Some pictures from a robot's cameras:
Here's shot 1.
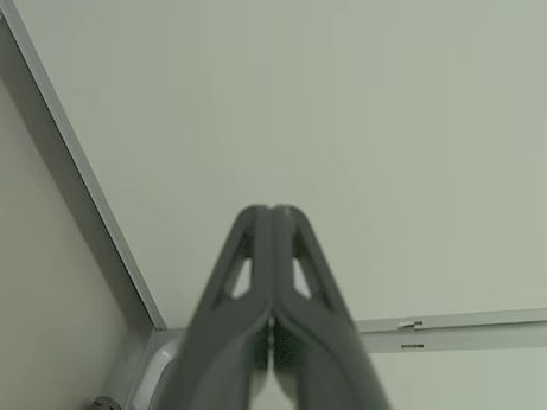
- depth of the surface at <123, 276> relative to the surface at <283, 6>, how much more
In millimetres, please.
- 380mm
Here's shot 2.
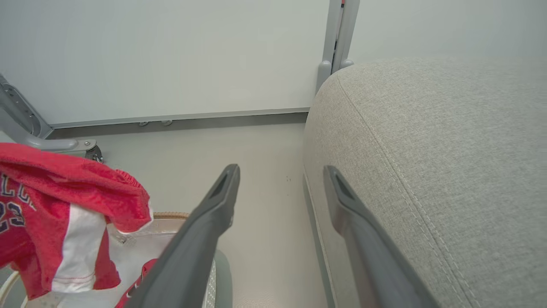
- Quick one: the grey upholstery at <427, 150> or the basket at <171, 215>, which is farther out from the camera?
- The basket
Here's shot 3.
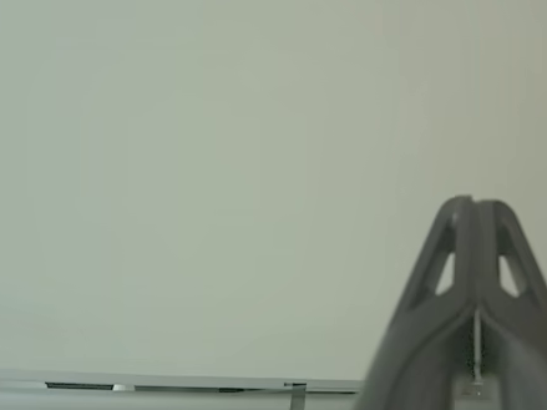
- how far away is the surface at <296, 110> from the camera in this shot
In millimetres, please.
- 748mm
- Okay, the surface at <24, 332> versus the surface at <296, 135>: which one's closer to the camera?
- The surface at <296, 135>
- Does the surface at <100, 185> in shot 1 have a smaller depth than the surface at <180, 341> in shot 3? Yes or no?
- Yes
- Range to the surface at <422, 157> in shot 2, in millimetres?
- 208mm
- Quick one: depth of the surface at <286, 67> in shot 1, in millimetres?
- 674mm
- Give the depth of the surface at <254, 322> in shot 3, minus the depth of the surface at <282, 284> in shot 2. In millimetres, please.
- 514mm
